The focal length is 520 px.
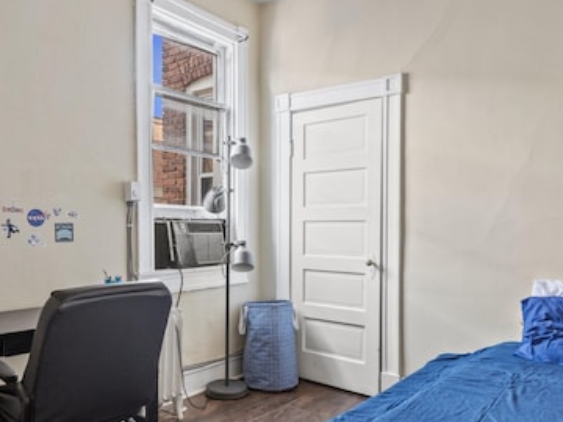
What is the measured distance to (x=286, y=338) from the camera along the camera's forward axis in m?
3.74

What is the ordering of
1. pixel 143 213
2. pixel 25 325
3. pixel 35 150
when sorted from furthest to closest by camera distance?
pixel 143 213 → pixel 35 150 → pixel 25 325

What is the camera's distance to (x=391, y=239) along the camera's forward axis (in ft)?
11.6

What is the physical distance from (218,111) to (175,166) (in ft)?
1.96

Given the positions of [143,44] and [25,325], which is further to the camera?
[143,44]

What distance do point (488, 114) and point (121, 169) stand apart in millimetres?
2265

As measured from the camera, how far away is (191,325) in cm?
356

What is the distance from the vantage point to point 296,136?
4.03m

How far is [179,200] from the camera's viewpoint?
3.68 metres

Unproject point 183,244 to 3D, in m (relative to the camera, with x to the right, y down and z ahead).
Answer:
(-0.66, 0.23, 3.49)

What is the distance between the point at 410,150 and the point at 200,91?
1.63 meters

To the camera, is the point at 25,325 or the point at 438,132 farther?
the point at 438,132

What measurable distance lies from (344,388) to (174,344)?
4.44 feet

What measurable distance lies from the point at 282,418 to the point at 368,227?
4.66ft

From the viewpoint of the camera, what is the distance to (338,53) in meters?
3.87

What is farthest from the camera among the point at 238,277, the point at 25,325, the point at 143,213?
the point at 238,277

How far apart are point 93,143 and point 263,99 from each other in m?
1.62

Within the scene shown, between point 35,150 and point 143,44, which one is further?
point 143,44

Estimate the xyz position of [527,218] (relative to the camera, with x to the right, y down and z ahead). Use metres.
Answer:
(1.44, 0.05, 3.05)

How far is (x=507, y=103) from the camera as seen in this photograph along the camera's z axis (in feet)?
10.4

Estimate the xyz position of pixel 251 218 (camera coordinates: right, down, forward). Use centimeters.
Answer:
(-24, 6, 413)

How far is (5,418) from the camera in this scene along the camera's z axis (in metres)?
1.88

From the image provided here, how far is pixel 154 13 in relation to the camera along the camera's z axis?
349 centimetres
